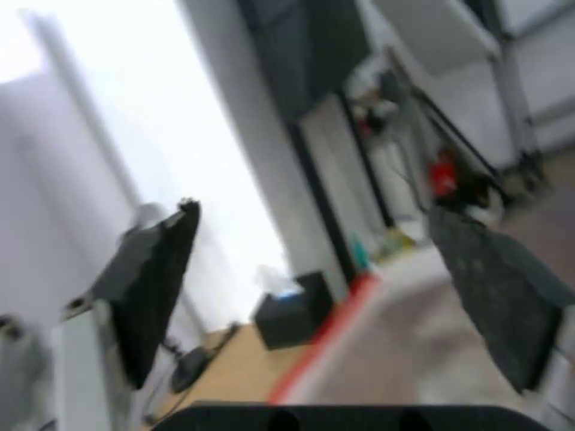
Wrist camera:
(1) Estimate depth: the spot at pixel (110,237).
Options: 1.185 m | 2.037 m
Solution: 1.185 m
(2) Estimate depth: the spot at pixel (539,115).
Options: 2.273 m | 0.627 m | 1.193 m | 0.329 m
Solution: 2.273 m
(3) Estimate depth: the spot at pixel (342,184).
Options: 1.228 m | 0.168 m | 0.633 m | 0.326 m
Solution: 1.228 m
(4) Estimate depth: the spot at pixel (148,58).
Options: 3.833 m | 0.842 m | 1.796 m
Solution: 0.842 m
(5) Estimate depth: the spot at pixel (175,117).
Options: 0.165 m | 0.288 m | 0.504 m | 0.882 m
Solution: 0.882 m
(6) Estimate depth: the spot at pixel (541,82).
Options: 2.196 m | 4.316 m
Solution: 2.196 m
